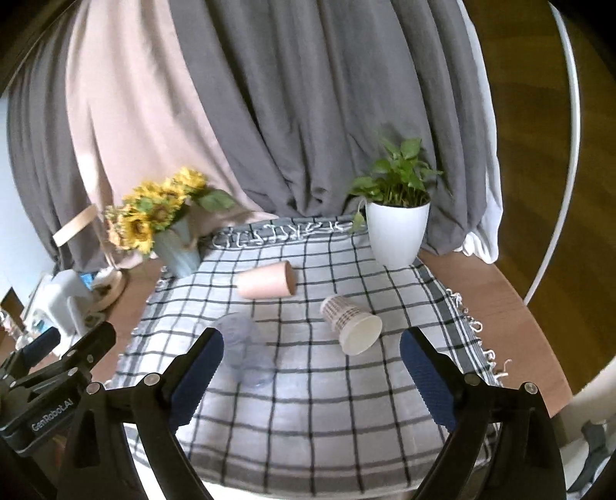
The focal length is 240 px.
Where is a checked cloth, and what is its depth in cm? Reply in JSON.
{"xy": [308, 404], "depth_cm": 29.7}
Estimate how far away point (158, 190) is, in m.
0.448
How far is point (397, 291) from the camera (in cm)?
44.8
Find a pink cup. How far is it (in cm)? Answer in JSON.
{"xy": [266, 285], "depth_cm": 44.6}
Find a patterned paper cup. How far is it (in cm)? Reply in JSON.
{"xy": [350, 323], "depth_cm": 33.0}
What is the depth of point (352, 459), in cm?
22.1
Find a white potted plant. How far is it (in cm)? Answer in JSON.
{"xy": [397, 227], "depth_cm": 43.5}
